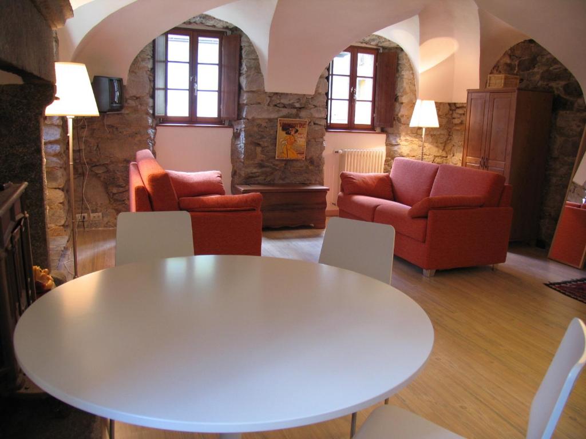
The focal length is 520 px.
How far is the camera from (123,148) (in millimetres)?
6156

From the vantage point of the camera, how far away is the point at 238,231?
4449 mm

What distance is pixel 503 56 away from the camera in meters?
6.63

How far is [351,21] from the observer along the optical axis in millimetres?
5781

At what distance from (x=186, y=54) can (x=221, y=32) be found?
1.72 ft

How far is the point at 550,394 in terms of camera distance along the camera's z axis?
127cm

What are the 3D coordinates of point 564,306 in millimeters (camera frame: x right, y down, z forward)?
(2120, 681, 4090)

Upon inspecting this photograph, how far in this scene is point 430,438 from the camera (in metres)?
1.52

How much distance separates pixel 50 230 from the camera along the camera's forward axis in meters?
4.96

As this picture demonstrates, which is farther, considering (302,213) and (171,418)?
(302,213)

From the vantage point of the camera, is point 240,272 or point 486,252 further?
point 486,252

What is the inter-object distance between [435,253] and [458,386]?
1993 mm

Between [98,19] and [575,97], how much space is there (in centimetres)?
502

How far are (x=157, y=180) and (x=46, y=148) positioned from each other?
5.17ft

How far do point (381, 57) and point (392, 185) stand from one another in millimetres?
2289

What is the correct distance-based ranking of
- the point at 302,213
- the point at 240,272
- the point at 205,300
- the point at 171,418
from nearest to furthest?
the point at 171,418, the point at 205,300, the point at 240,272, the point at 302,213

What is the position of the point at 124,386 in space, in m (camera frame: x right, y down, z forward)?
(-0.38, 0.38, 1.18)

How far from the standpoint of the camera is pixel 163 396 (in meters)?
1.14

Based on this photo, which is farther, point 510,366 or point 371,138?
point 371,138

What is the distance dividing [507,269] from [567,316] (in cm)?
124

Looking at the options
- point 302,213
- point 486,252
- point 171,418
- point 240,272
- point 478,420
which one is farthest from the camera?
point 302,213

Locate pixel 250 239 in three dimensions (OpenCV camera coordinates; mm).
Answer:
(-361, 175, 4500)

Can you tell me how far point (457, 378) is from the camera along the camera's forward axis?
2879 millimetres
